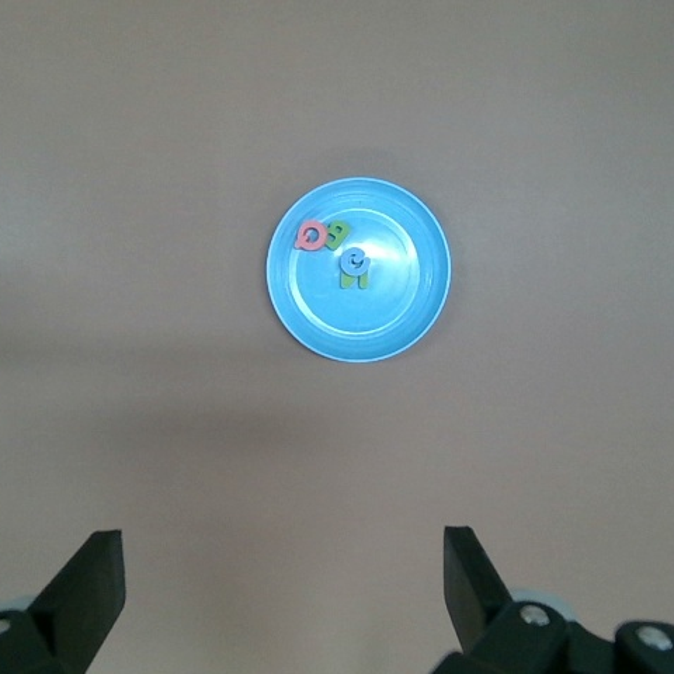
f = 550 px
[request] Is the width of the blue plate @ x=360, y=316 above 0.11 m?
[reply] yes
